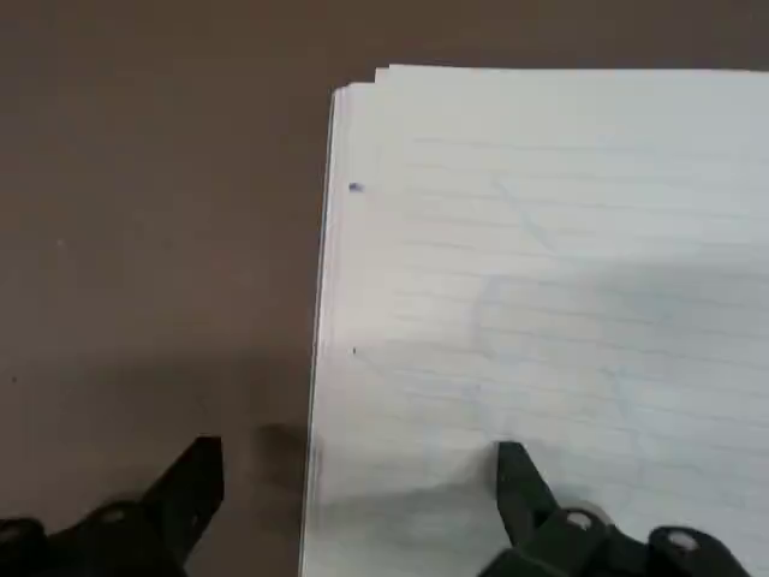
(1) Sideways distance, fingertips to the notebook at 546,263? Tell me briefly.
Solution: Probably 5.7 centimetres right.
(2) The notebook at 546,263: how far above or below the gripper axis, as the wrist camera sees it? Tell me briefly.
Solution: Just 6.1 centimetres up.
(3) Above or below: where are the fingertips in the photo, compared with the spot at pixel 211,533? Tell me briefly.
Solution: The fingertips appear above the spot at pixel 211,533 in the photo.
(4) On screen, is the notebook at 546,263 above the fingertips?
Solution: Yes.
